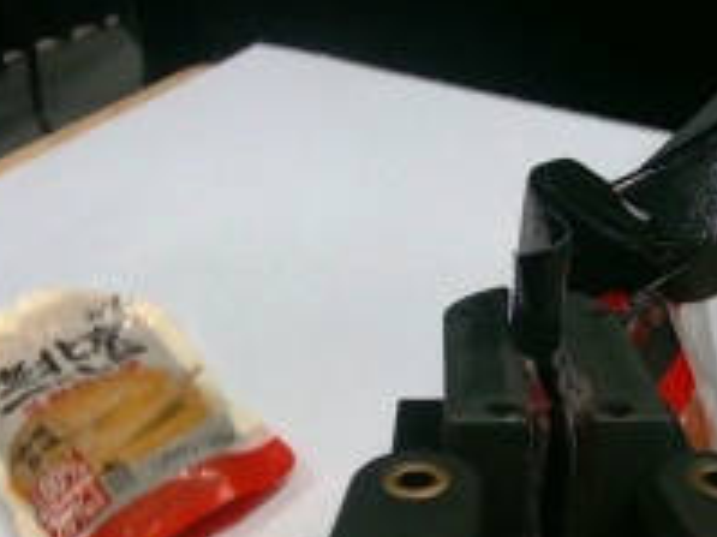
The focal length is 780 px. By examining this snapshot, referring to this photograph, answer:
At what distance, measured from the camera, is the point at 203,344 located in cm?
36.3

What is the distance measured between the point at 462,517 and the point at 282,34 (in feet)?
4.921

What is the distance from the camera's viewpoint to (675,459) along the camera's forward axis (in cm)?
7.1

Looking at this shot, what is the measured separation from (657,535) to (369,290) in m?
0.322

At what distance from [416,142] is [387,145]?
0.062 feet

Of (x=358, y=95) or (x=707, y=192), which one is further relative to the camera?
(x=358, y=95)

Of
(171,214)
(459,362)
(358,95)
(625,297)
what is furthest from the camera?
(358,95)

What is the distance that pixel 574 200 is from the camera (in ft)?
0.411

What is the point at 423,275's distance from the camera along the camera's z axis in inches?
15.53

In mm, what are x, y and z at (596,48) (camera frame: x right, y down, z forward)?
(335, -308, 1093)

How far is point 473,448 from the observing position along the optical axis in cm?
7.7

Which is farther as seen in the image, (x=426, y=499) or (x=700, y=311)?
(x=700, y=311)

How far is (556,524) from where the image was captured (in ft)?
0.270

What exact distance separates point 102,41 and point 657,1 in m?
1.982

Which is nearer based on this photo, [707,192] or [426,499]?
[426,499]

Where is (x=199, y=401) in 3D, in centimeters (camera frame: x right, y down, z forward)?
(-6.1, 5.3, 31.2)

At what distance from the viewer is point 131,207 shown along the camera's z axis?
1.535 ft

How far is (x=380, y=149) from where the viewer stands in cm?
50.8

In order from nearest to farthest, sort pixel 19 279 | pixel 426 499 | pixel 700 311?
pixel 426 499 → pixel 700 311 → pixel 19 279

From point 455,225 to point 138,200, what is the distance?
0.184m

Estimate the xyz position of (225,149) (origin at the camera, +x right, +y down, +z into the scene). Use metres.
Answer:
(-0.083, -0.075, 0.521)

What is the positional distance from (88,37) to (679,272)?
272.8 cm

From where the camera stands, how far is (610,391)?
79 millimetres
